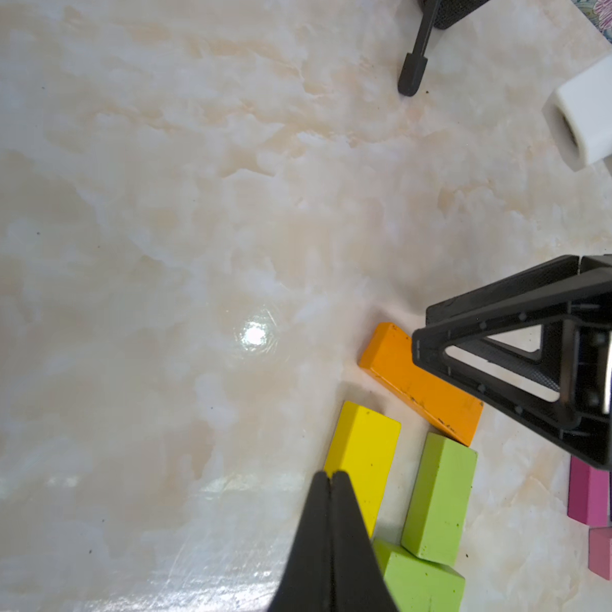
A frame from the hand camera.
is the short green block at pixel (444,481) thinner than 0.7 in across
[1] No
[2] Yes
1

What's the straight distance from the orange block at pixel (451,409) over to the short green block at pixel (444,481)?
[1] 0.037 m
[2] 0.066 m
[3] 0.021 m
1

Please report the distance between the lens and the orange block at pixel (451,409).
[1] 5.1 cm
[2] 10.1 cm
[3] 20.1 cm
3

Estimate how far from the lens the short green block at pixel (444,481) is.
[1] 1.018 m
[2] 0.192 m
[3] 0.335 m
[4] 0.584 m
2

